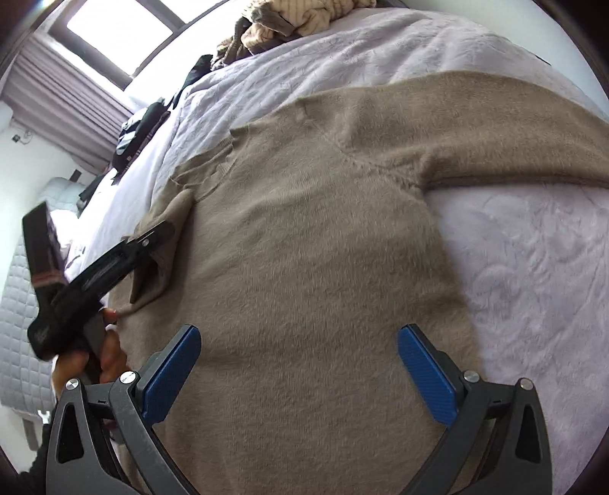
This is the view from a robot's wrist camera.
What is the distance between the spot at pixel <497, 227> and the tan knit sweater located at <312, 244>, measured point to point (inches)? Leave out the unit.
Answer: 4.5
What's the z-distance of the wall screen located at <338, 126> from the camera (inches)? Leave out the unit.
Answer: wall screen not found
